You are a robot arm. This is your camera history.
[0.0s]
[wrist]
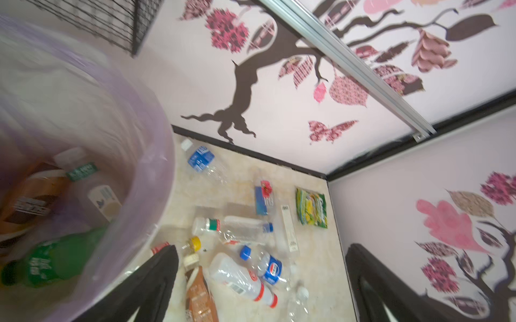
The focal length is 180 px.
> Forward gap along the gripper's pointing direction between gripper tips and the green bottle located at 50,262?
~107mm
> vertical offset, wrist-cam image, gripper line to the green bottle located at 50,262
Down 158mm
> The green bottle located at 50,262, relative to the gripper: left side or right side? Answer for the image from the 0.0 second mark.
Left
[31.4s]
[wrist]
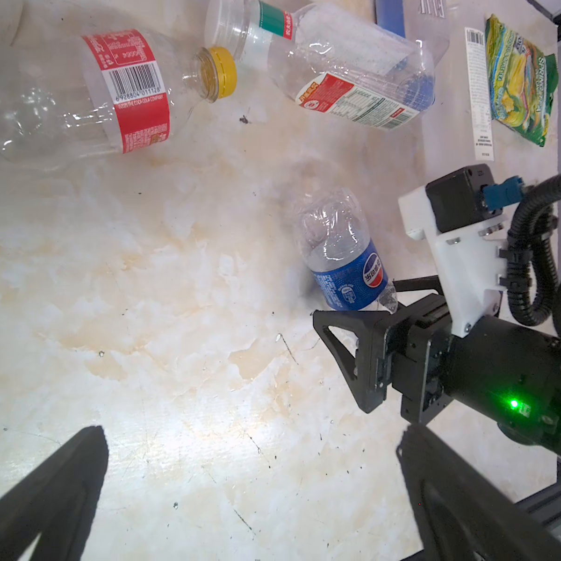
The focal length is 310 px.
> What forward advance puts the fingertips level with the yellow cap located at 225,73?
~190mm
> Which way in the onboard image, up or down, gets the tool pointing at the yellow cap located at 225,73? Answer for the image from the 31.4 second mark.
Up
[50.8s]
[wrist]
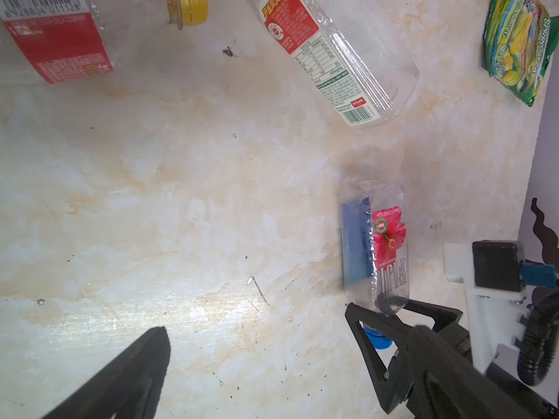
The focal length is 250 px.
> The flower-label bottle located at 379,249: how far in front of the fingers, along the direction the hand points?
~126mm
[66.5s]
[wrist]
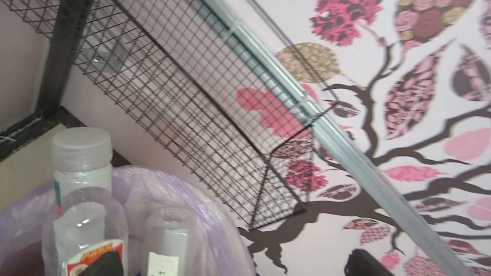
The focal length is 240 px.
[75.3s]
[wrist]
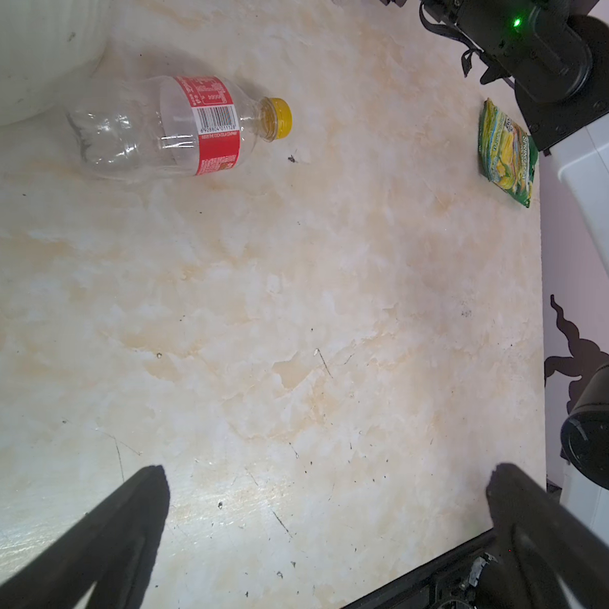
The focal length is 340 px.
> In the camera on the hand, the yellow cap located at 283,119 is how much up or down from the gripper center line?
Up 80mm
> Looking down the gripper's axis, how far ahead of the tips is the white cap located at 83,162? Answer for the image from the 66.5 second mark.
~89mm
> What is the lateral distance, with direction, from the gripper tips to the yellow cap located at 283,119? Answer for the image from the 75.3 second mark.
Left 32mm
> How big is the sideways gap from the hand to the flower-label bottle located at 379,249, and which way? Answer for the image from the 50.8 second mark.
Right 88mm
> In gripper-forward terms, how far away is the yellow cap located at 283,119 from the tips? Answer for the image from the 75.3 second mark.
~254mm
